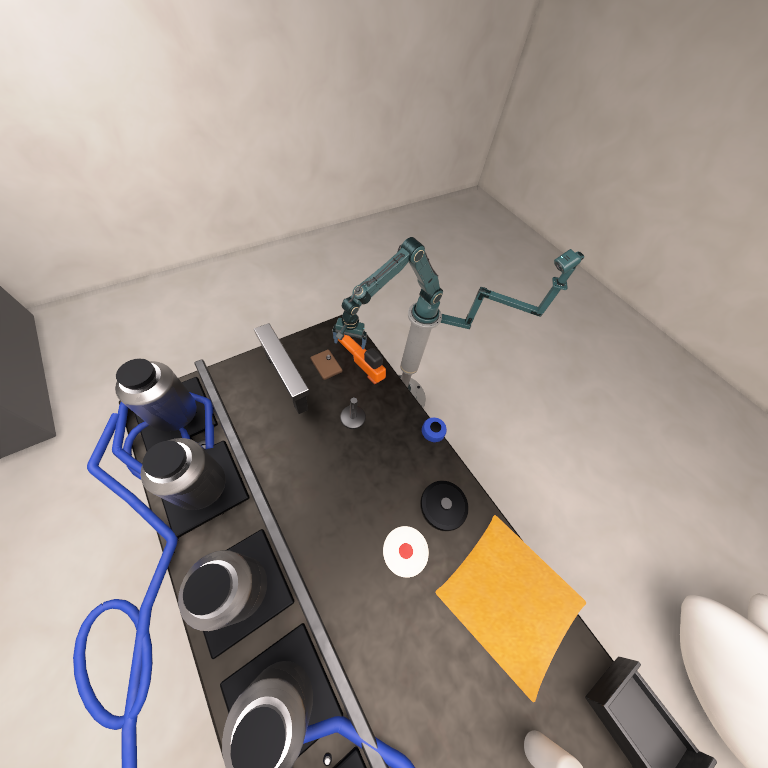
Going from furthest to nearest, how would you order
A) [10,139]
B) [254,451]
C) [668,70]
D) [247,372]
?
[668,70] → [10,139] → [247,372] → [254,451]

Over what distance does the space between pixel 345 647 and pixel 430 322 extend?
4.414 feet

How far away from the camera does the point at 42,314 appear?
254.9cm

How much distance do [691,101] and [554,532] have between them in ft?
10.595

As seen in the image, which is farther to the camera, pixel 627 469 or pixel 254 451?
pixel 627 469

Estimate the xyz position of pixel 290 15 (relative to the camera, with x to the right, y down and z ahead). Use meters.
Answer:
(-0.601, -2.370, 2.133)

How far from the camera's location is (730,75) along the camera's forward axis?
2.220 m

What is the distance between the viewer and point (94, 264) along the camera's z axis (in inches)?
101.94

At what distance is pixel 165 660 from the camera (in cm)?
159.8

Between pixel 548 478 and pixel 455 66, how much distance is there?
3581mm

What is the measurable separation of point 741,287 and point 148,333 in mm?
4637

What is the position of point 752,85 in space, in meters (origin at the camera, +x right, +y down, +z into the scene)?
(2.403, -1.946, 2.163)

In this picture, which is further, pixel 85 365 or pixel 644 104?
pixel 644 104

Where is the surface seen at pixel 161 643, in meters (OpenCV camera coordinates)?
(-1.092, 1.274, 1.628)

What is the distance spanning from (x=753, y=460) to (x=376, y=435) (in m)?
3.094

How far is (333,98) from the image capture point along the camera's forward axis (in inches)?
103.29

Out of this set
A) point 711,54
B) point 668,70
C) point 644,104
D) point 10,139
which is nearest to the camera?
point 10,139

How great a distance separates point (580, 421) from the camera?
2.556 metres

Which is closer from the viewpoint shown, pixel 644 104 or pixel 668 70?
pixel 668 70

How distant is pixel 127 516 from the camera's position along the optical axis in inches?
74.74

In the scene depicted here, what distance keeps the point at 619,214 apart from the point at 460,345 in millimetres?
1998

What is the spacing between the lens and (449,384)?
2607mm

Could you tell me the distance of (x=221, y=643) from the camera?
3.222ft
